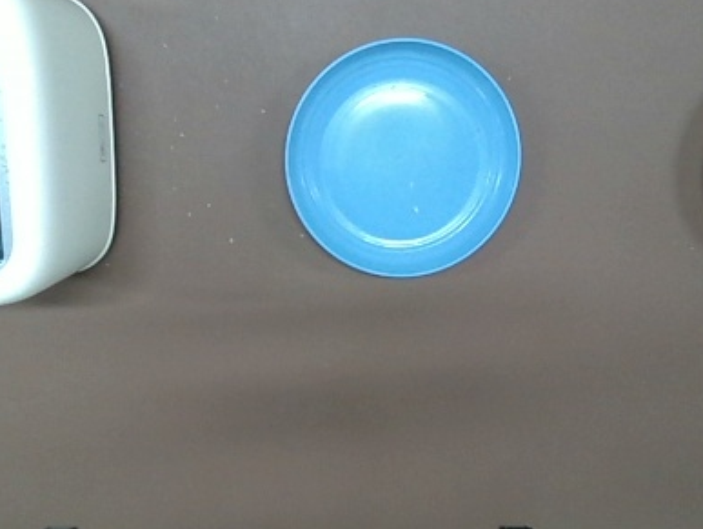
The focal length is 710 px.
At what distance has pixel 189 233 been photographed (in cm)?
62.1

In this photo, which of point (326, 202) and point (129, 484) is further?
point (129, 484)

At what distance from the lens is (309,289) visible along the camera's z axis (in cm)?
63.6

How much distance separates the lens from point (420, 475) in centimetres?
67.6

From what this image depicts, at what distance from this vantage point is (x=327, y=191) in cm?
61.2

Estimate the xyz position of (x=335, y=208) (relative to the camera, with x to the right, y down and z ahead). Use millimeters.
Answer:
(-15, -49, 615)

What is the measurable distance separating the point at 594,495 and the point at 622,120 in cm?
35.8

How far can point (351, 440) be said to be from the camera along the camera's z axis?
2.183ft

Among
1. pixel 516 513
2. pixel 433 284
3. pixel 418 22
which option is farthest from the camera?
pixel 516 513

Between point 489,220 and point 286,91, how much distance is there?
207 millimetres

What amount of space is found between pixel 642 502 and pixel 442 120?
0.42 metres

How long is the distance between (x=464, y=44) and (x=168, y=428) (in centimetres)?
43.7

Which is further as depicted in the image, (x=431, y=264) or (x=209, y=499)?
(x=209, y=499)

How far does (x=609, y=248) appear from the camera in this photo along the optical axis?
640 mm

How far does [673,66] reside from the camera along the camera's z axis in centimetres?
61.1

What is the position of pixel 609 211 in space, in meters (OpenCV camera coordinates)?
(0.230, -0.047, 0.633)

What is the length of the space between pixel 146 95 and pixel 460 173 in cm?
27.7

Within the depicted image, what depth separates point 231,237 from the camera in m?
0.62

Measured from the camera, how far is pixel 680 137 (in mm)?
623

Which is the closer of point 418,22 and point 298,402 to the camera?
point 418,22

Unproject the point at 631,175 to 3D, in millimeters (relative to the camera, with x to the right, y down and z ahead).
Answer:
(247, -79, 628)

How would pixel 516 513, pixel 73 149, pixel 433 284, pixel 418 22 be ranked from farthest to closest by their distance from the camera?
pixel 516 513 > pixel 433 284 > pixel 418 22 > pixel 73 149

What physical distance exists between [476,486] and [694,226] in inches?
12.41
